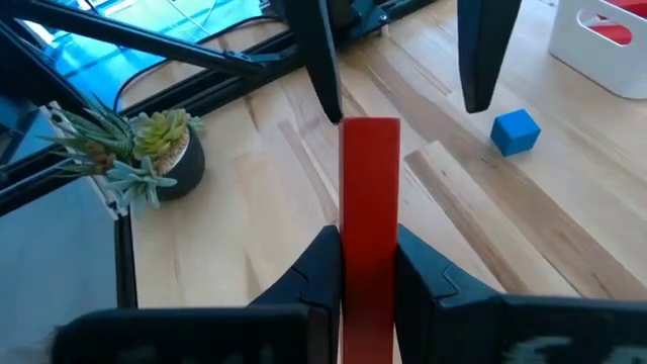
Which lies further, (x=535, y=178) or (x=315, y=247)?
(x=535, y=178)

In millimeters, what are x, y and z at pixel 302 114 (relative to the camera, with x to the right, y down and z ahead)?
(-33, -90, 432)

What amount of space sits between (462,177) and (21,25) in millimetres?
488

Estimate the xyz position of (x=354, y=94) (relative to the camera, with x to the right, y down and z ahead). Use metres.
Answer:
(0.035, -0.117, 0.431)

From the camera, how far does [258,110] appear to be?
0.46 meters

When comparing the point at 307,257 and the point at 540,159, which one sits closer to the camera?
the point at 307,257

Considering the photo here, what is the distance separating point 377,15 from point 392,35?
3.6cm

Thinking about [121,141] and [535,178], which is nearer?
[535,178]

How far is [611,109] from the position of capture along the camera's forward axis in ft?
1.09

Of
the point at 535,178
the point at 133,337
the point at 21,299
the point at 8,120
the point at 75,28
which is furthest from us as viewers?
the point at 8,120

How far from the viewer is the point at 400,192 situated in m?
0.34

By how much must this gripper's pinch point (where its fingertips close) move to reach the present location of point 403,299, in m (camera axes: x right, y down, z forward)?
(0.007, 0.009, -0.033)

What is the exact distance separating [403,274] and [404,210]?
256mm

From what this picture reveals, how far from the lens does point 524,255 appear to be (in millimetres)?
278

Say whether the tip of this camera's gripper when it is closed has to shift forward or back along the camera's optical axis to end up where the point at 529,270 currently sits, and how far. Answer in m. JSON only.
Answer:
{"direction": "forward", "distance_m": 0.162}

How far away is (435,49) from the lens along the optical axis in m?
0.44

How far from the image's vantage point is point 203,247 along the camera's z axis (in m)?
0.35

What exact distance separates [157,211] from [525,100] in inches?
17.71

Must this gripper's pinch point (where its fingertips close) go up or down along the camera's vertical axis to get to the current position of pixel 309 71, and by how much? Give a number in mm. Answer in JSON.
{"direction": "up", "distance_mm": 54}

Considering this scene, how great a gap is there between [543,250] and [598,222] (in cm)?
5.4

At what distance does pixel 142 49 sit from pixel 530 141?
0.43m

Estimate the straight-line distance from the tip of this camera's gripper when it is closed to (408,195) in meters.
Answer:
0.24

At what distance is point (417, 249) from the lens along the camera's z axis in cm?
8.5

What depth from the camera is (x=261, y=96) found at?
1.546ft

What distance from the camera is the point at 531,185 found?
0.31 meters

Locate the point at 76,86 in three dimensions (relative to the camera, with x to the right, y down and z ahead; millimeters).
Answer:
(-295, -113, 379)

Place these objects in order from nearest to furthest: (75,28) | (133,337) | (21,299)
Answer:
1. (133,337)
2. (75,28)
3. (21,299)
